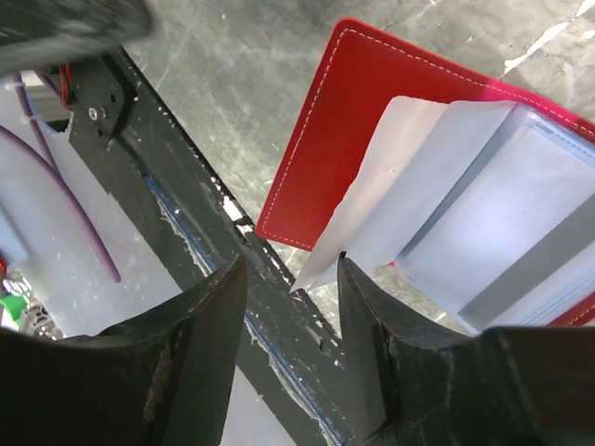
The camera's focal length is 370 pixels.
Operator: Compute the depth of point column 508, row 116 in camera coordinates. Measure in metres. Digits only.
Robot: 0.141
Operator: How far is it from point column 182, row 315 over to point column 573, row 87? Measure in metres. Digits only.
Robot: 0.155
Operator: What is the distance between the camera and point column 573, row 87? Measure in metres. Digits only.
Robot: 0.134
Operator: If I'm looking through this camera, how far away is point column 59, row 275? Measure in metres. Digits only.
Robot: 0.490
Operator: depth of point column 300, row 16
Measure in metres. Digits only.
Robot: 0.181
Operator: For point column 340, row 405 and point column 182, row 315, how much farther from the camera is the first? Measure in metres. Digits only.
Robot: 0.185
Operator: Depth estimate for point column 134, row 115, please. Measure in metres. Digits only.
Robot: 0.279
